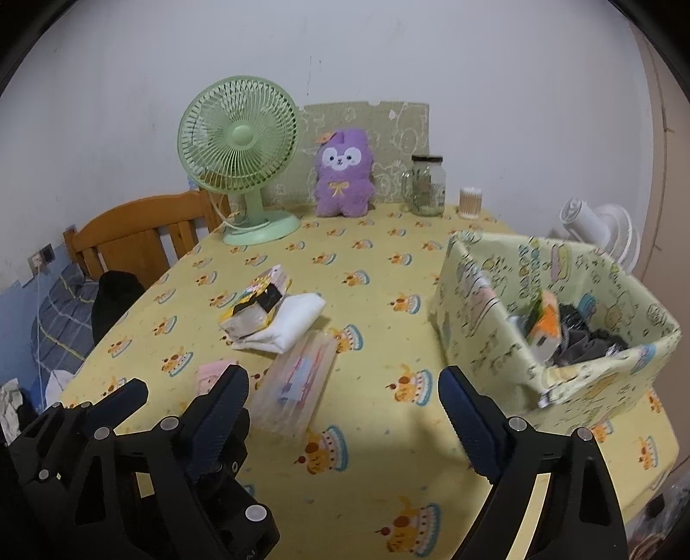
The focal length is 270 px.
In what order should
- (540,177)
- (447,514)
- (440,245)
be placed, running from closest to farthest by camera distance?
(447,514) < (440,245) < (540,177)

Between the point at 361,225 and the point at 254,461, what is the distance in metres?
0.47

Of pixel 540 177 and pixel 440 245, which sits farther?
pixel 540 177

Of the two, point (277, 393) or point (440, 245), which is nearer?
point (277, 393)

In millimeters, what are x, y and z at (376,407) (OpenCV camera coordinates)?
(25, 83, 188)

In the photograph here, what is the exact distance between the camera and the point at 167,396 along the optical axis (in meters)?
0.20

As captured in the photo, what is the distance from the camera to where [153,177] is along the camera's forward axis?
24.39 inches

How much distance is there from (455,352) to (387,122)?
600 mm

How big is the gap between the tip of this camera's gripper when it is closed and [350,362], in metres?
0.10

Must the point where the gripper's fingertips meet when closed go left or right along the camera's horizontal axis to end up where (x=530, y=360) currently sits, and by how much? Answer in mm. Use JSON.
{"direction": "right", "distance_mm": 78}

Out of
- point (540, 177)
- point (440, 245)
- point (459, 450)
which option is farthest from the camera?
point (540, 177)

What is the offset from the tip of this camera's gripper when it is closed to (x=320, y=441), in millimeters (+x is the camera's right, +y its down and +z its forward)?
(-17, 65, 37)

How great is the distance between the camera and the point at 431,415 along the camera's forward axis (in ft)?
0.58

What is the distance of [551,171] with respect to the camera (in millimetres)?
545

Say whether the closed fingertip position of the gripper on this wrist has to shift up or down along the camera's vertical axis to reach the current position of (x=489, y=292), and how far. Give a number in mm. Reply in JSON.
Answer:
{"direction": "up", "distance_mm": 39}

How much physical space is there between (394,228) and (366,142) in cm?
23.4

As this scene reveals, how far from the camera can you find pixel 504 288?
218 millimetres

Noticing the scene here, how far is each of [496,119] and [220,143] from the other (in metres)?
0.66

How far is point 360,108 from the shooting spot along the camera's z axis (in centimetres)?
53.3

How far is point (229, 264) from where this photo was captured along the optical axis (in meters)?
0.42

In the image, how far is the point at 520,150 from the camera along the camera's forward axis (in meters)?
0.53

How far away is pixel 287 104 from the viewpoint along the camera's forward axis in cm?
36.2

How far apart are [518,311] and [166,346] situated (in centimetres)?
38.7

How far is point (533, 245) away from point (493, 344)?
0.474 ft

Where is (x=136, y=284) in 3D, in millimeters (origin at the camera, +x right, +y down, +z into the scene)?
(-670, -42, 672)

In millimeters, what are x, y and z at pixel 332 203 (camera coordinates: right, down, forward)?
(-23, -208, 565)
